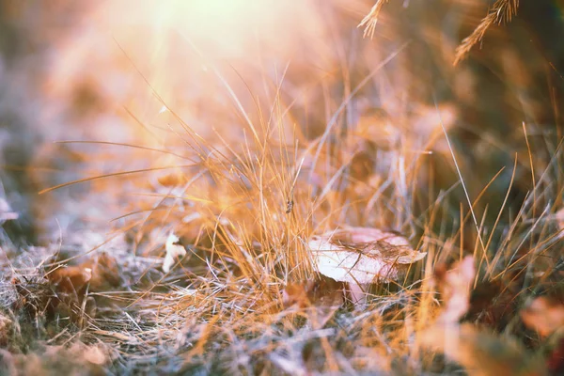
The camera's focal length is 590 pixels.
State how much farther from the camera the point at (435, 138) is than the mushroom at (362, 257). (in centimetres) -> 15.9
Is the point at (58, 276) further away from the camera than the point at (507, 84)? Yes or no? -> no
I'd like the distance from the camera to the dry brown leaf at (86, 274). (in centimetres) -> 46.9
Tell me if the point at (233, 292) is nearer to the camera than 30 centimeters. Yes or no? -> no
Between the dry brown leaf at (86, 274) and the mushroom at (362, 257), what's the distance? (in centimetres) -> 22.1
